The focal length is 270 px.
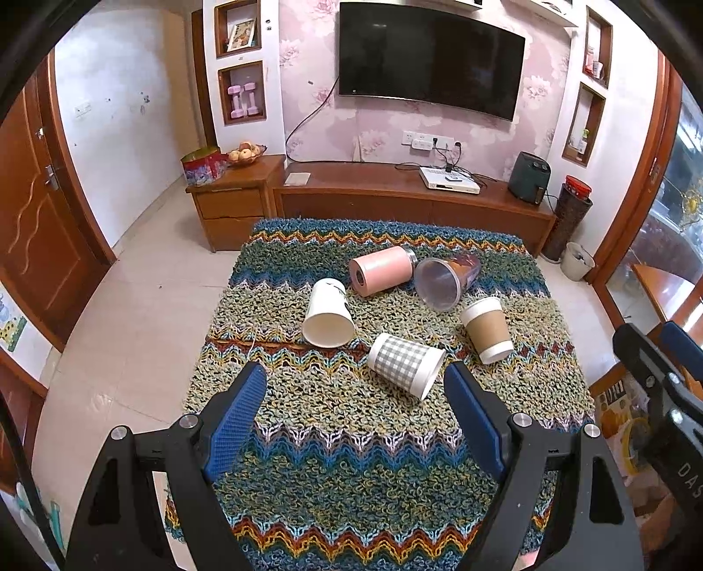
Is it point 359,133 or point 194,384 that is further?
point 359,133

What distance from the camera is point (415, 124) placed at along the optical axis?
1.392 meters

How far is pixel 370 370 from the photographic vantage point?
1.213ft

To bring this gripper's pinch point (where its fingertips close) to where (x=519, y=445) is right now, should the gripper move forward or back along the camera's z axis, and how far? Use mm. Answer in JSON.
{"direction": "back", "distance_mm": 73}

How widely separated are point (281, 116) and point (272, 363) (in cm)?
149.0

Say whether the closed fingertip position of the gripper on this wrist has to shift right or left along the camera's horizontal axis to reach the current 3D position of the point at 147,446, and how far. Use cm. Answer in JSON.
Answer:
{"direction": "left", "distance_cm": 6.4}

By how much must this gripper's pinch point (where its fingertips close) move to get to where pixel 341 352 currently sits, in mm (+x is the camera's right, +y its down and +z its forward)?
(-17, 51, 260)

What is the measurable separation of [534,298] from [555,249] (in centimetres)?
152.0

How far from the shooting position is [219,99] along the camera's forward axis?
114.8 cm

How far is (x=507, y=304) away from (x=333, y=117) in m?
1.487

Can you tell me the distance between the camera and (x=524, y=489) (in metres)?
0.042

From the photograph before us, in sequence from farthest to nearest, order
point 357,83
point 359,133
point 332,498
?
point 359,133, point 357,83, point 332,498

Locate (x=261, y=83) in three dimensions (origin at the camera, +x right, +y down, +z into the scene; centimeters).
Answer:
(-52.7, -120.7, 113.9)

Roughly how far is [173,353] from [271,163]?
3.713 feet

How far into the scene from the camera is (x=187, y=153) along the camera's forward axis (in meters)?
2.265

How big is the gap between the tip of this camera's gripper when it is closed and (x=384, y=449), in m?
0.233

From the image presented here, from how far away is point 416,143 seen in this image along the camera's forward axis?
58.13 inches

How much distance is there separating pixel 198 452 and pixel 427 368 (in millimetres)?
276

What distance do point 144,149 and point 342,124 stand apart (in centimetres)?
181.4

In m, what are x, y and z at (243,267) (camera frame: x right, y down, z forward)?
(-0.216, -0.051, 0.502)

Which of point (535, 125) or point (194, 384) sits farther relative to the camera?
point (535, 125)

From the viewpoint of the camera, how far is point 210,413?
0.075m

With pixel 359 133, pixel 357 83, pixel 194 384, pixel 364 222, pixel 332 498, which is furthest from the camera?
pixel 359 133

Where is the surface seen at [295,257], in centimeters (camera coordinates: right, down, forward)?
(-11.2, -7.1, 52.0)

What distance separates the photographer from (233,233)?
142.9 centimetres

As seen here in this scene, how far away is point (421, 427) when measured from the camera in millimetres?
313

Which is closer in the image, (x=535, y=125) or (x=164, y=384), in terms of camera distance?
(x=164, y=384)
